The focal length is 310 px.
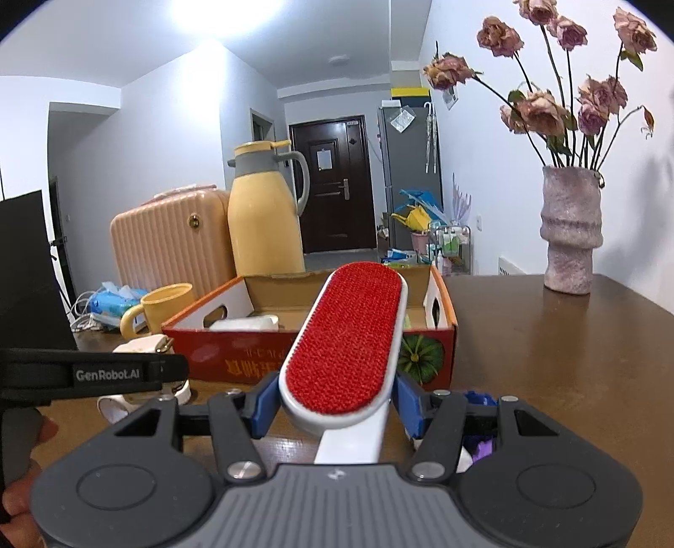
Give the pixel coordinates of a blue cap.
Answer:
[478, 398]

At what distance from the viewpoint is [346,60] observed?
3060 mm

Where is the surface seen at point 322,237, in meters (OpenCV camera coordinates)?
(-0.244, -1.023, 4.759)

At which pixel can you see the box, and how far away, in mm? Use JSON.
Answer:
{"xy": [236, 358], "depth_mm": 317}

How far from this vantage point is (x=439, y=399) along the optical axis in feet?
0.310

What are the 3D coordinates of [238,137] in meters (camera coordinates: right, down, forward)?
(-1.022, -1.710, 2.778)

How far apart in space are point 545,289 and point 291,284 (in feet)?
1.573

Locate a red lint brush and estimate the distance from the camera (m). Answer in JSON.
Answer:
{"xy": [348, 333], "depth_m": 0.145}

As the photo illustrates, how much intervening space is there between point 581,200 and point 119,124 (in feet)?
13.042

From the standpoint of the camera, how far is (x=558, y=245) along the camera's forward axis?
0.472 metres

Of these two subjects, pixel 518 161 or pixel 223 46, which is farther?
pixel 223 46

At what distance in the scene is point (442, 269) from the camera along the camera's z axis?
6.624 feet

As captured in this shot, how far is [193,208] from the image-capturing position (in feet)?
1.750

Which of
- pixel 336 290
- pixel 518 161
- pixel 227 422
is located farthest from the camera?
pixel 518 161

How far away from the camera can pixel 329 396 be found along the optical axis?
0.117 meters

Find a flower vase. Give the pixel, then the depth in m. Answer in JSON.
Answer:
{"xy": [571, 230], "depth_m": 0.430}

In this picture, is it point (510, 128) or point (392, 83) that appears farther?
point (392, 83)

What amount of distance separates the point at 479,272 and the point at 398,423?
1.777 meters

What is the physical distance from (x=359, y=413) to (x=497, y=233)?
5.266 ft

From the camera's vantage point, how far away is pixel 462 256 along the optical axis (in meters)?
1.952

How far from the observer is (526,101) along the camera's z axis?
305mm
